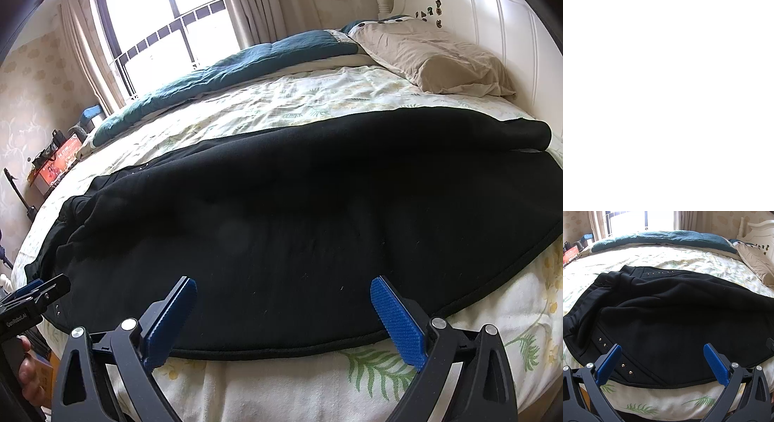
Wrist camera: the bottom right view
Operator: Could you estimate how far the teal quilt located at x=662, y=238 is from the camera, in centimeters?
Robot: 57.3
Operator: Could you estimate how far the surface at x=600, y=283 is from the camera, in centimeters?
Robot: 20.3
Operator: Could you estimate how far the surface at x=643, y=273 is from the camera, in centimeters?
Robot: 28.6
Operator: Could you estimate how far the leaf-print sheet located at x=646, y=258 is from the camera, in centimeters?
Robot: 40.9
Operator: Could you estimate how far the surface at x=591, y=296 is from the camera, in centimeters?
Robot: 16.5
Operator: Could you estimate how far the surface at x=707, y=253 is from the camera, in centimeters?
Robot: 54.6
